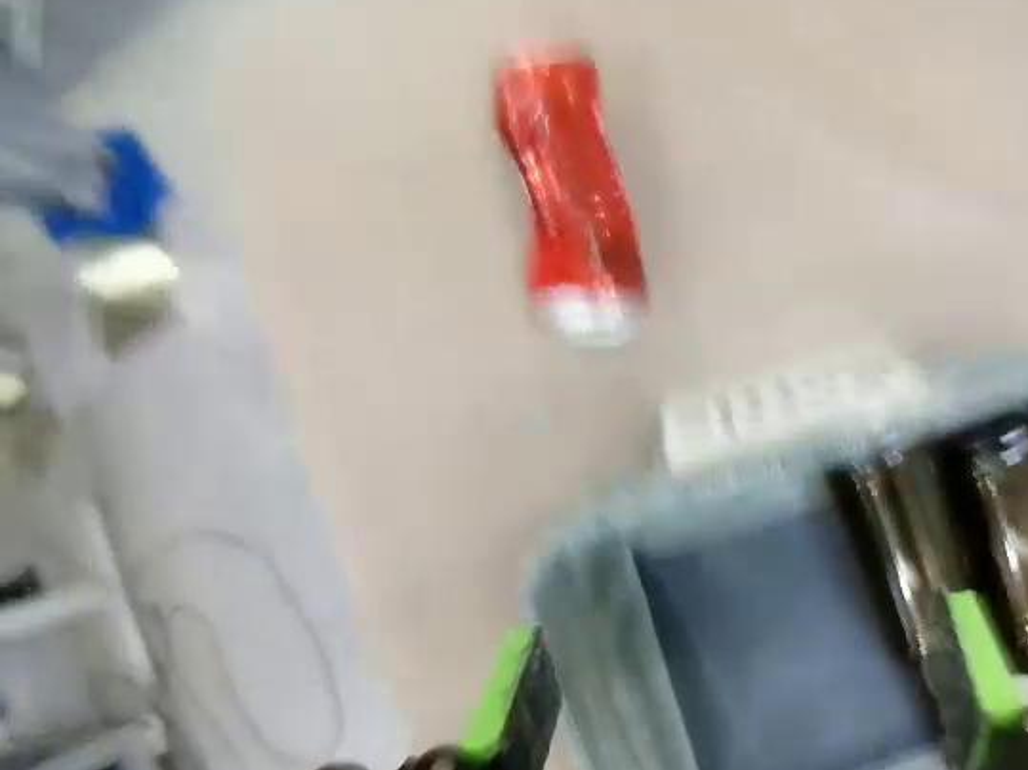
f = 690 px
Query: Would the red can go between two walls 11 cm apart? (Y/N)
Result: Y
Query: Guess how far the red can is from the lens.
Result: 30.7 cm
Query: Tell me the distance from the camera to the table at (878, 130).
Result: 32.7 cm
